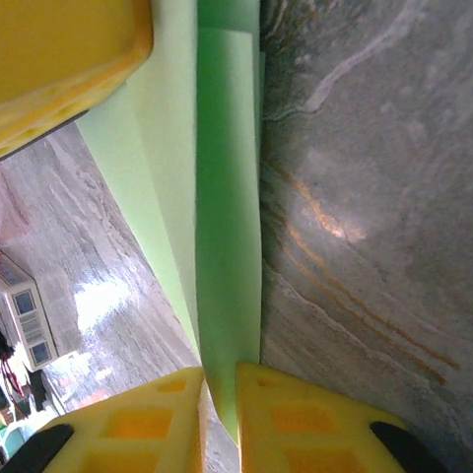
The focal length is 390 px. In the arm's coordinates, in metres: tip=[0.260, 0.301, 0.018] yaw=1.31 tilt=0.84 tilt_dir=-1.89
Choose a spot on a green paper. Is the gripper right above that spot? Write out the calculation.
Green paper: at (228, 194)
Spot straight below the gripper: (223, 382)
Gap right in the image ~ 0.005 m
Gap up in the image ~ 0.049 m
Image right, in the arm's axes = (cos(yaw), sin(yaw)) = (cos(1.31), sin(1.31)) = (0.258, 0.966)
Image up, in the arm's axes = (-sin(yaw), cos(yaw)) = (-0.966, 0.258)
Move = gap right * image right + gap up * image up = 0.005 * (0.258, 0.966) + 0.049 * (-0.966, 0.258) = (-0.046, 0.017) m
Goal = tip + move = (0.260, 0.301) + (-0.046, 0.017) = (0.214, 0.318) m
Length of the move = sqrt((-0.046)**2 + 0.017**2) = 0.049 m
Lined up (within 0.02 m)? 0.049 >= 0.02, so no
